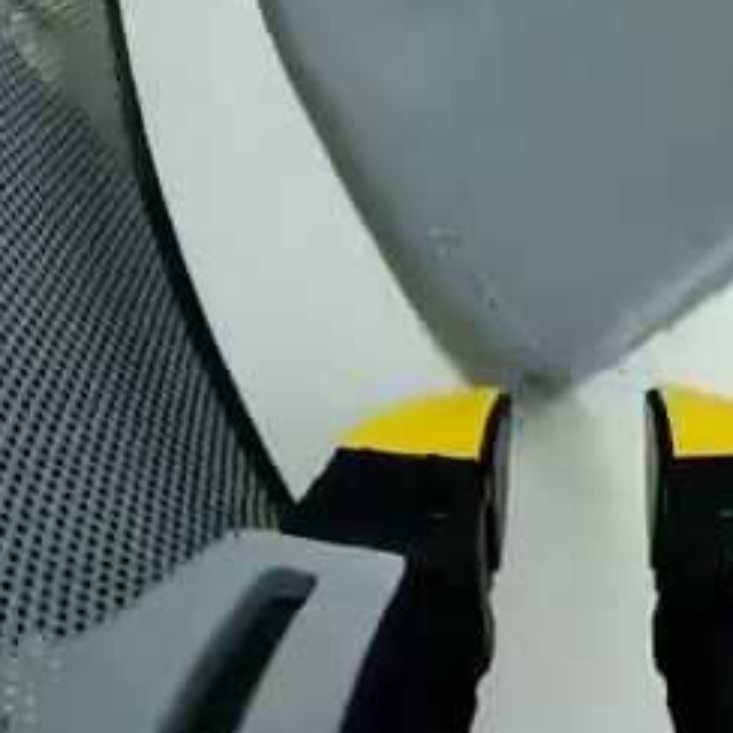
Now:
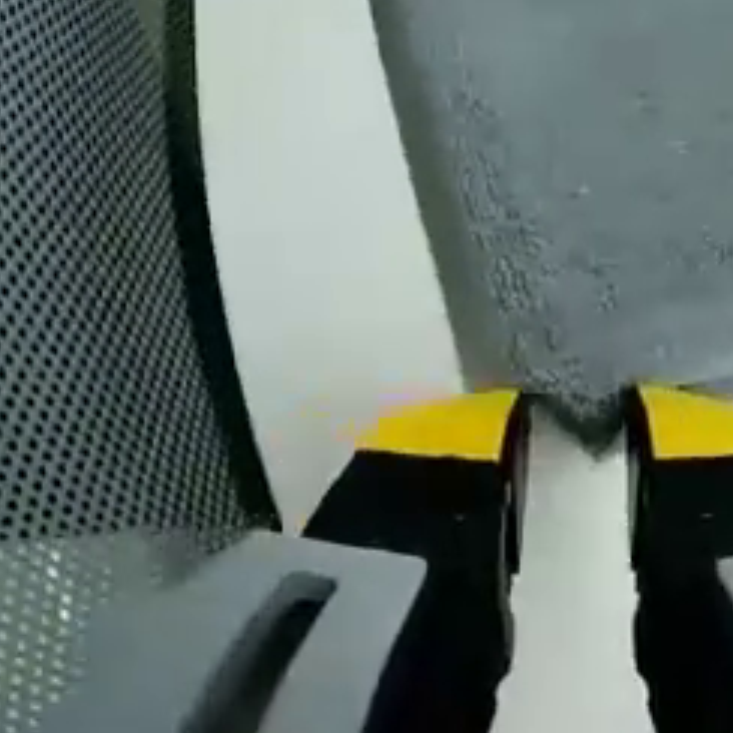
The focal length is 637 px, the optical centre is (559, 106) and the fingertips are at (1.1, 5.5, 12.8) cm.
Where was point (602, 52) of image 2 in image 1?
[489, 51]
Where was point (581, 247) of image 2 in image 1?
[518, 220]
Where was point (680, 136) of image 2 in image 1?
[584, 99]
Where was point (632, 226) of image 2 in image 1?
[560, 188]
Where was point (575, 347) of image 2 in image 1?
[533, 309]
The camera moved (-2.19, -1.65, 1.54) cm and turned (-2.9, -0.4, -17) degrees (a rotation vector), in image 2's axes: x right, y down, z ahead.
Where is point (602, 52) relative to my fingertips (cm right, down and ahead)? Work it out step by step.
In image 1: (489, 51)
Lens distortion: small
With the camera's turn undone = (489, 51) rotated by (2.9, 0.4, 17) degrees = (517, 1)
Shift in x = 517 − 602 = -85 px
Pixels from centre = 517 − 559 = -42 px
Depth = (focal length × move right − pixels from centre × move ahead) / shift = (637 × (-2.19) − (-42) × 1.54) / (-85) = (-1395.03 − (-64.68)) / (-85) = -1330.35 / (-85) = 15.7 cm
Right of the camera = (x − centre x) × depth / focal length = (602 − 559) × 15.7 / 637 = 1.1 cm
Down from the camera = (y − centre y) × depth / focal length = (52 − 106) × 15.7 / 637 = -1.3 cm
From the fingertips = (right, down, depth) − fingertips = (1.1, -1.3, 15.7) − (1.1, 5.5, 12.8) = (0.0, -6.8, 2.9) cm
Would closing now pinch that exact spot? no
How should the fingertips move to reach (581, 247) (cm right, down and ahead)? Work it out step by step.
In image 1: (518, 220)
Lens distortion: small
With the camera's turn undone = (518, 220) rotated by (2.9, 0.4, 17) degrees = (496, 171)
Shift in x = 496 − 581 = -85 px
Pixels from centre = 496 − 559 = -63 px
Depth = (focal length × move right − pixels from centre × move ahead) / shift = (637 × (-2.19) − (-63) × 1.54) / (-85) = (-1395.03 − (-97.02)) / (-85) = -1298.01 / (-85) = 15.3 cm
Right of the camera = (x − centre x) × depth / focal length = (581 − 559) × 15.3 / 637 = 0.5 cm
Down from the camera = (y − centre y) × depth / focal length = (247 − 106) × 15.3 / 637 = 3.4 cm
From the fingertips = (right, down, depth) − fingertips = (0.5, 3.4, 15.3) − (1.1, 5.5, 12.8) = (-0.6, -2.1, 2.5) cm
Would closing now pinch that exact spot? no
